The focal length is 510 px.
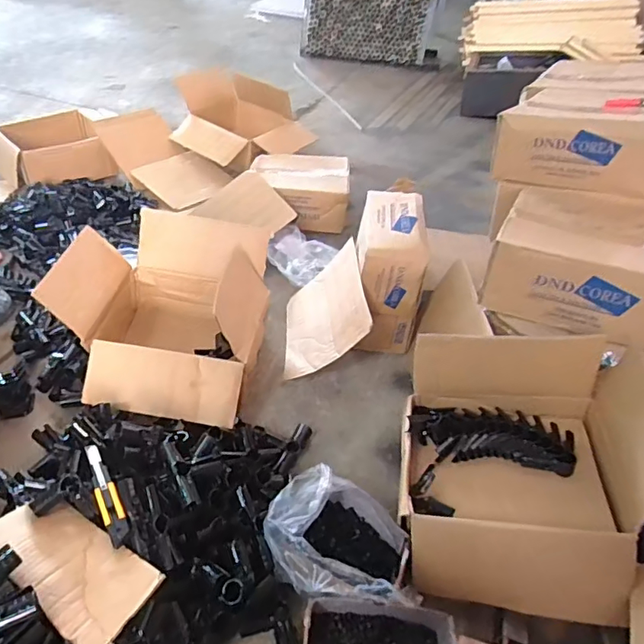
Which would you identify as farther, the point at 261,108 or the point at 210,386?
the point at 261,108

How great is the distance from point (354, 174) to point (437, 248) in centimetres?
73.6

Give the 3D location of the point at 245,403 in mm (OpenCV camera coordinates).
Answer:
(-170, 176, 1057)

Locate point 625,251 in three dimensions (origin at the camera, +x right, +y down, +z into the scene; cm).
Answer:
(53.3, -11.9, 99.0)

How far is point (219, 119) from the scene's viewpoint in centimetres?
235.0

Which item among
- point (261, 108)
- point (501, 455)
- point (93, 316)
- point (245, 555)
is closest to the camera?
point (245, 555)

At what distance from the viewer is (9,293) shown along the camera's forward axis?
4.115 ft

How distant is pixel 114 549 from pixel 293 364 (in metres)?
0.598

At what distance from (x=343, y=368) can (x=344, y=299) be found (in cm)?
16.3

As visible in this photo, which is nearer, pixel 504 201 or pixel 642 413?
pixel 642 413

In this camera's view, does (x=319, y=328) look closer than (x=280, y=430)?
No

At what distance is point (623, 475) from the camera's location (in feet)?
2.708

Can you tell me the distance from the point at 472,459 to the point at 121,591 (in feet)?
2.028

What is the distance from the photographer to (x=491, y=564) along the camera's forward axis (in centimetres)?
78.4

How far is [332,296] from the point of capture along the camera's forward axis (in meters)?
1.239

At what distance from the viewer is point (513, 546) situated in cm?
77.5

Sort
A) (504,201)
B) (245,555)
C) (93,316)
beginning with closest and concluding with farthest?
(245,555)
(93,316)
(504,201)

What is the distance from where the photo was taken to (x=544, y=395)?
0.995 metres

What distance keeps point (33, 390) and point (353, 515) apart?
2.350ft

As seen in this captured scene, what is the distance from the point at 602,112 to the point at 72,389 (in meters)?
1.314

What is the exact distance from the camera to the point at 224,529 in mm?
777

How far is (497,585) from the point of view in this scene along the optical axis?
78.3 cm

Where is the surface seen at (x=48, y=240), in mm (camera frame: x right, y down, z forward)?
(-824, -240, 1458)
